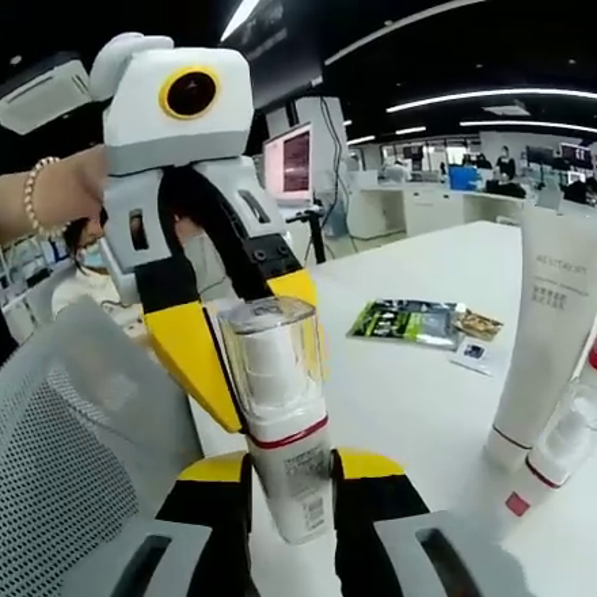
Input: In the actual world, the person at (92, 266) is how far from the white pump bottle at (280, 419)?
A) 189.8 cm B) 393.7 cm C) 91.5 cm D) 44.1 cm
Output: C
